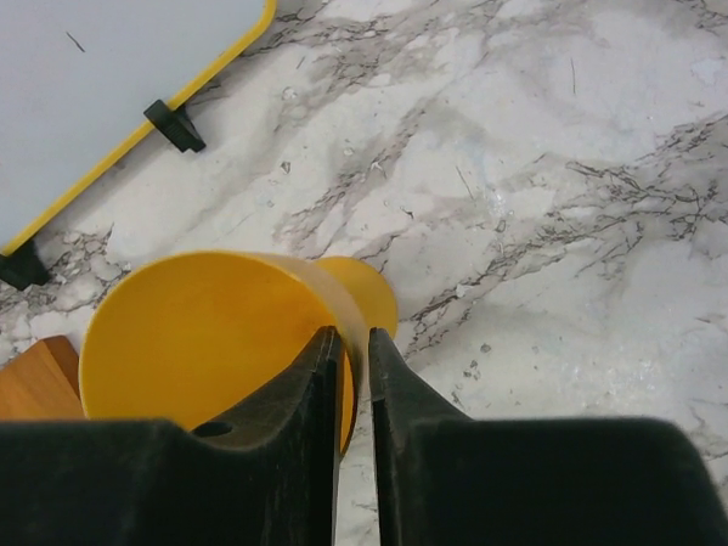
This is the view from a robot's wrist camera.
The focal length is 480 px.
Say the depth of pixel 523,86. Report lengths in centimetres. Answer in JSON. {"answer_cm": 27.2}
Which is farther from the spot the photo was taken from, pixel 592,184 or pixel 182,341? Answer in JSON. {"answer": "pixel 592,184"}
What's the depth to pixel 425,139 in centimetres? Answer in JSON. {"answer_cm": 28.4}
